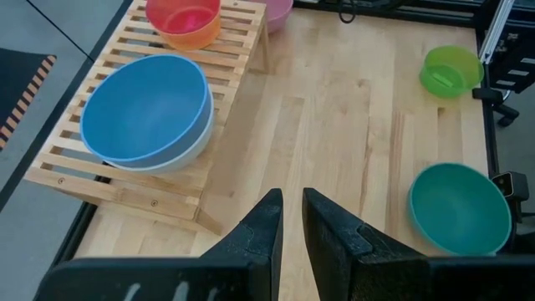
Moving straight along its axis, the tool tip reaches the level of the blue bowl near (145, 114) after 259 mm.
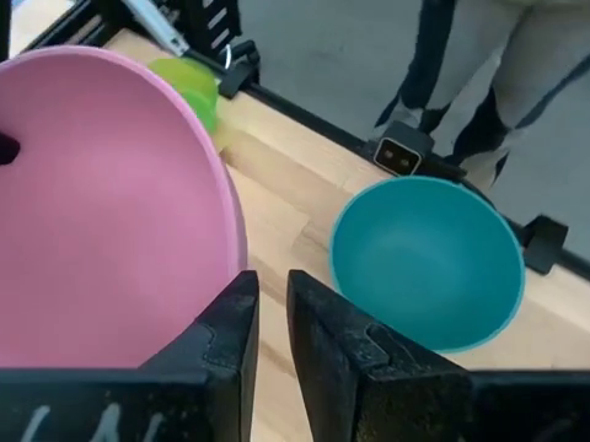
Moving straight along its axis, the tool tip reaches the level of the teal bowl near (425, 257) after 246 mm.
